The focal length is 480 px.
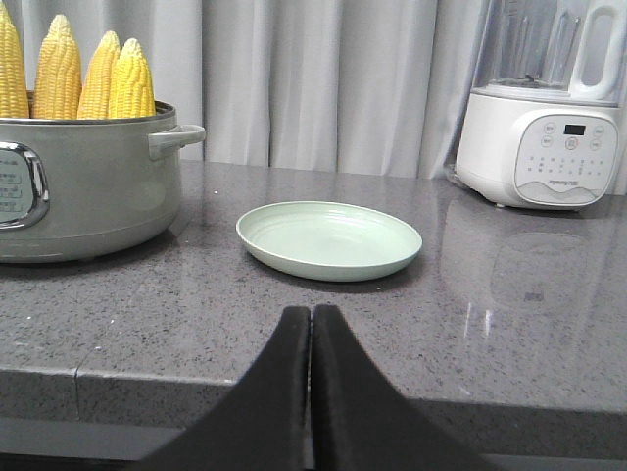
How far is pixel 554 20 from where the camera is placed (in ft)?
2.487

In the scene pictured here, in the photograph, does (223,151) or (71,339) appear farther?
(223,151)

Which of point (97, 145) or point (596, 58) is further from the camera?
point (596, 58)

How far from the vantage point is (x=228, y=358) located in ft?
1.126

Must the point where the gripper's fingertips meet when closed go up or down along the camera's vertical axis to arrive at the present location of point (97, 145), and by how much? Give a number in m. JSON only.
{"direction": "up", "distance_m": 0.094}

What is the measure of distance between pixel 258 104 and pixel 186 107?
13.0cm

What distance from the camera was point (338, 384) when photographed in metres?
0.082

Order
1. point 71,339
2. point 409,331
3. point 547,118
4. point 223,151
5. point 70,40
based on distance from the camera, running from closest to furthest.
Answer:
1. point 71,339
2. point 409,331
3. point 70,40
4. point 547,118
5. point 223,151

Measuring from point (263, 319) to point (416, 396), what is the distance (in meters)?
0.136

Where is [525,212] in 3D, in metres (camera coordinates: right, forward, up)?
(0.330, 0.762, 0.013)

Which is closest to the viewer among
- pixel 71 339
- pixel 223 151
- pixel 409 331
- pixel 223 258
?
pixel 71 339

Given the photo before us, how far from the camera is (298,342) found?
9.6 centimetres

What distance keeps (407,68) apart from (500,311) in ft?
1.799

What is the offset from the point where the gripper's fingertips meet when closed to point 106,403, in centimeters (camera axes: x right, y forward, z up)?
(-13.6, 20.3, -9.0)

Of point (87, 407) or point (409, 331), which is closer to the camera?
point (87, 407)

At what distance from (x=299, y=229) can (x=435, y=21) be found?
498 mm

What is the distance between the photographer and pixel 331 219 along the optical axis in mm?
604

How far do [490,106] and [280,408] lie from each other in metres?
0.764

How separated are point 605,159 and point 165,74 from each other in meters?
0.729

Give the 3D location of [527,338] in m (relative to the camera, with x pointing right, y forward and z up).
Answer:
(0.176, 0.403, -0.096)

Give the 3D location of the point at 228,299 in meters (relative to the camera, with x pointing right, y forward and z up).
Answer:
(-0.073, 0.423, -0.069)

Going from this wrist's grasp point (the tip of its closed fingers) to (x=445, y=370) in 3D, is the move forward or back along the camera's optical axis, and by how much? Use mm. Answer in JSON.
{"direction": "forward", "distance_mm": 231}

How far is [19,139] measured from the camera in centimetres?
39.1

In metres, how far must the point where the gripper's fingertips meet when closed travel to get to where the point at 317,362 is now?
0.024

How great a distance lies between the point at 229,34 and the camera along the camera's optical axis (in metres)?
0.878

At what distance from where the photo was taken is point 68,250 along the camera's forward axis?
1.417 feet

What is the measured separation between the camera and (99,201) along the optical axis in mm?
431
